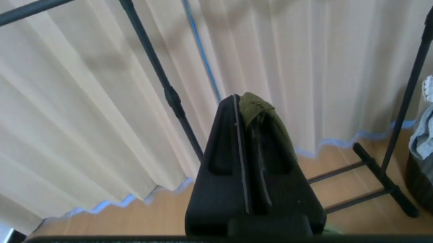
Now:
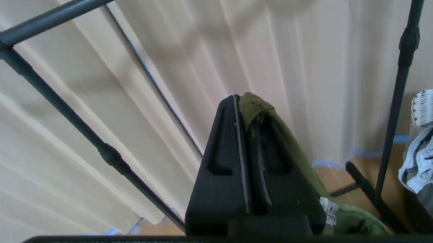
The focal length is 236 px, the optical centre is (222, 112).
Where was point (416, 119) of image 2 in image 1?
[426, 96]
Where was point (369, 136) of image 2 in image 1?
[377, 118]
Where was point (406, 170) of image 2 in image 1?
[417, 138]
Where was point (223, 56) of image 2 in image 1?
[263, 27]
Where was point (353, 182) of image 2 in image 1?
[359, 160]
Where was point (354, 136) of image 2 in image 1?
[364, 118]
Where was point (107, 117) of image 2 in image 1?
[152, 77]
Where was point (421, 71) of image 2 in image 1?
[430, 58]
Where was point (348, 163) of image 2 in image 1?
[355, 143]
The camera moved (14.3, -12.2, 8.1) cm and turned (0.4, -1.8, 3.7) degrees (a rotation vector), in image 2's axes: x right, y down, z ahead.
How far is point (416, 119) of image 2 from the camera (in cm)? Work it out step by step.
Same point in image 1: (426, 96)
Lens distortion: small
Without the rotation = (426, 96) rotated by (-0.4, 1.8, -3.7) degrees = (438, 83)
Parallax in y = 83 - 119 = -36 px
Pixels from centre = 83 - 112 = -29 px
Depth = (focal length · move down - pixels from centre · move ahead) / parallax = (236 · (-12.2) - (-29) · 8.1) / (-36) = (-2879.2 - (-234.9)) / (-36) = -2644.3 / (-36) = 73.5 cm
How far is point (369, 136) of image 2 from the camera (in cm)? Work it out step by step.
Same point in image 1: (377, 118)
Lens distortion: small
Without the rotation = (377, 118) rotated by (-0.4, 1.8, -3.7) degrees = (388, 109)
Parallax in y = 109 - 136 = -27 px
Pixels from centre = 109 - 112 = -3 px
Depth = (focal length · move down - pixels from centre · move ahead) / parallax = (236 · (-12.2) - (-3) · 8.1) / (-27) = (-2879.2 - (-24.3)) / (-27) = -2854.9 / (-27) = 105.7 cm
